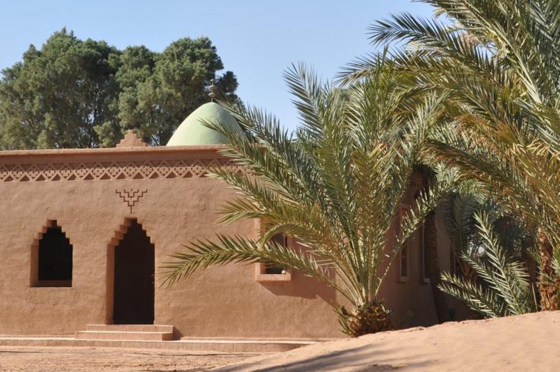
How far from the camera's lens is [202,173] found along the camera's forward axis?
59.1ft

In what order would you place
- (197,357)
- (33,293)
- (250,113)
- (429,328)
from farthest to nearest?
(33,293) > (197,357) > (250,113) > (429,328)

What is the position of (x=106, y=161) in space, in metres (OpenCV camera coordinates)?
(-3.41, -0.49, 18.73)

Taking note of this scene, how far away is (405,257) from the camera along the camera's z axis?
1914 cm

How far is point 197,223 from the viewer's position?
1806 centimetres

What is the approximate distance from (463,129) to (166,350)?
7.91m

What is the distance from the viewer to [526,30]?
982cm

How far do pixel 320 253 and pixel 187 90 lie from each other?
27.9m

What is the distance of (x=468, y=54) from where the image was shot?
11003mm

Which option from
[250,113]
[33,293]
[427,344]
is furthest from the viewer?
[33,293]

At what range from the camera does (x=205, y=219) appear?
18.0 meters

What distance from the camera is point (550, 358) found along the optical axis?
6.03 meters

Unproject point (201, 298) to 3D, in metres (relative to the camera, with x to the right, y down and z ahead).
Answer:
(-1.48, 2.10, 18.00)

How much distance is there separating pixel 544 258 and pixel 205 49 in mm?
29906

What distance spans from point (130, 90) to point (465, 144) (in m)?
29.8

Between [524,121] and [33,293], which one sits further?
[33,293]

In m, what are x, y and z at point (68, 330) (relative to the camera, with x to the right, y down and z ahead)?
(-4.09, 2.79, 18.50)

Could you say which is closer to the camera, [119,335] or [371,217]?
[371,217]

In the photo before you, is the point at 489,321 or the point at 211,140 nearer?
the point at 489,321

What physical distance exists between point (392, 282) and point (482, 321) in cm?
948

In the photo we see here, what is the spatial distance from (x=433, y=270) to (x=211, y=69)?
2148 centimetres

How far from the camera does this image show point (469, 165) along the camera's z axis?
10.5 meters

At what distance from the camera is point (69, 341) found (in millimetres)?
17962
